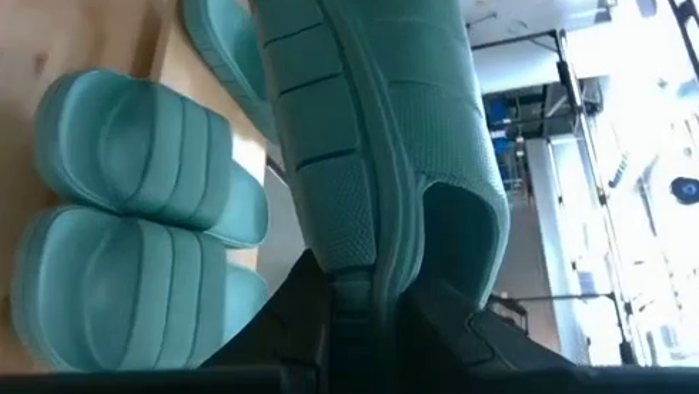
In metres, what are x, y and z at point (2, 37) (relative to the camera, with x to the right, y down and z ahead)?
(-0.235, -0.108, 0.298)

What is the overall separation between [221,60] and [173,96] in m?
0.14

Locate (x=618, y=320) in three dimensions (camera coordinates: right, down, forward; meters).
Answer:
(2.174, 1.001, 3.905)

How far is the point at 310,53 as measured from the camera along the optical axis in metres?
0.11

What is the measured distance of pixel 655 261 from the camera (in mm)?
3860

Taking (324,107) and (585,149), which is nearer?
(324,107)

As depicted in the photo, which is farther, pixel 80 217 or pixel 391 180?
pixel 80 217

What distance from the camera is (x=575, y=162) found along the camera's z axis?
4.21 meters

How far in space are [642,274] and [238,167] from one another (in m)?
4.30

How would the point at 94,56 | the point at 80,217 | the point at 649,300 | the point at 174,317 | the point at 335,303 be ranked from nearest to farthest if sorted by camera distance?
1. the point at 335,303
2. the point at 80,217
3. the point at 174,317
4. the point at 94,56
5. the point at 649,300

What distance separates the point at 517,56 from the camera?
13.334 ft

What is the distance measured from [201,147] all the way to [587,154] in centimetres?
441.5

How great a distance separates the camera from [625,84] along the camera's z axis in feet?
14.03

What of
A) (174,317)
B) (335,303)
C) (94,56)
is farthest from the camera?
(94,56)

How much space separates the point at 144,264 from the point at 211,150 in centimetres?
9.8

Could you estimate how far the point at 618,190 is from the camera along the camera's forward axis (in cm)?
406.2

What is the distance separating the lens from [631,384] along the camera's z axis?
0.04 meters

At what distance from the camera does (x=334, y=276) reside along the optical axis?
0.294ft

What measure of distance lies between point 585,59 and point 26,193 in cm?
492.0

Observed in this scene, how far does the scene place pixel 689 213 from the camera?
376.9 centimetres

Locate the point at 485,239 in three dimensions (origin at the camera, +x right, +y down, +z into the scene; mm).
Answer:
(32, 10, 112)

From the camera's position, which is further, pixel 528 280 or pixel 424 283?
pixel 528 280

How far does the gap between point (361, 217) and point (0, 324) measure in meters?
0.29
